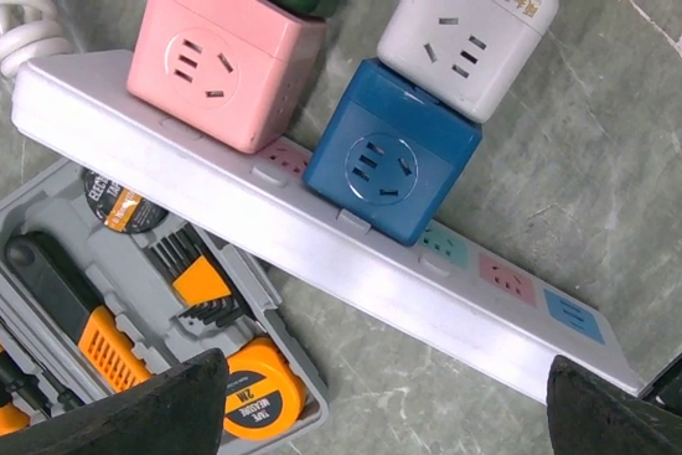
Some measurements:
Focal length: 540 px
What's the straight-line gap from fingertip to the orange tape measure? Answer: 190 mm
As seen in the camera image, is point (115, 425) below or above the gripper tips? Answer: below
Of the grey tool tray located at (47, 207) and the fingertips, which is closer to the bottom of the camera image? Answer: the fingertips
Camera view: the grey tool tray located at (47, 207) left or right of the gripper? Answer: left
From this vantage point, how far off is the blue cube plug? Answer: 227 mm
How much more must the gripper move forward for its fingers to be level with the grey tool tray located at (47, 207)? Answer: 152 mm
